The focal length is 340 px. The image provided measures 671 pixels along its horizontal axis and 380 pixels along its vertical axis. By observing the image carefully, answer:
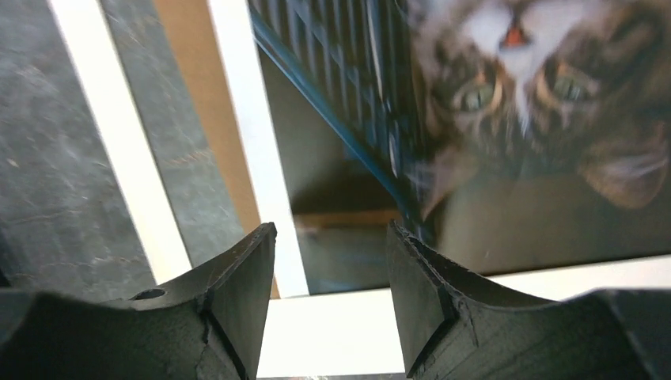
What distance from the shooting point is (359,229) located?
0.163 meters

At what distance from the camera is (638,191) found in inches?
5.43

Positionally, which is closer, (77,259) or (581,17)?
(581,17)

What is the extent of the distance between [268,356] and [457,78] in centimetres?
17.4

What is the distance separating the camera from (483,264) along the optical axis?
158 mm

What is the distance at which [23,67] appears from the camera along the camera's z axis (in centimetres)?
17.0

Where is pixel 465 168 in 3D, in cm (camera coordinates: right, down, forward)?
(5.7, -1.0, 14.7)

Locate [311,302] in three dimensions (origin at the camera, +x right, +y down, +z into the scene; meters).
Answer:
(-0.012, 0.058, 0.179)

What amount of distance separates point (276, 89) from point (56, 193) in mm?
141

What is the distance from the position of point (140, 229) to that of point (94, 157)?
0.044 meters

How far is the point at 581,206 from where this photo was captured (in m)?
0.143

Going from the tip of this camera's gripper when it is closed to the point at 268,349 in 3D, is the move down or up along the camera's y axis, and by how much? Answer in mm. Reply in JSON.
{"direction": "down", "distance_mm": 73}

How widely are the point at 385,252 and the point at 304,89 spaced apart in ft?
0.276

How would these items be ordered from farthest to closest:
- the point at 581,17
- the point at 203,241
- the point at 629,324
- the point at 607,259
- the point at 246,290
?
the point at 203,241
the point at 607,259
the point at 581,17
the point at 246,290
the point at 629,324

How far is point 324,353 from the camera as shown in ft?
0.613

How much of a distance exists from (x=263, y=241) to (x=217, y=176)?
64mm

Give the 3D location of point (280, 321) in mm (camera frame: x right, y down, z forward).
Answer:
(-29, 70, 186)

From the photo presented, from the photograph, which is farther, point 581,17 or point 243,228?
point 243,228

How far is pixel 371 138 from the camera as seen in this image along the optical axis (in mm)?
150

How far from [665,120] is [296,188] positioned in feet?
0.493

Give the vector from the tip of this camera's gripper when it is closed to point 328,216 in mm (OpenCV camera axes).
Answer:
(-1, -5, 14)

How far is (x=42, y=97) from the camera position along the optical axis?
17.3 centimetres

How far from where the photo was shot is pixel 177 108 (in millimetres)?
163

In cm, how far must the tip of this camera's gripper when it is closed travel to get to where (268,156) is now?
4.5

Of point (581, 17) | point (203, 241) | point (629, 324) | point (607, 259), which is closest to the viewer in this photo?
point (629, 324)

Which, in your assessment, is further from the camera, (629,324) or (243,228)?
(243,228)

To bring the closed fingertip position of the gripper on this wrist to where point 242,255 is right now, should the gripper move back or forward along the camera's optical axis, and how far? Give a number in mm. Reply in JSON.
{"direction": "back", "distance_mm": 47}
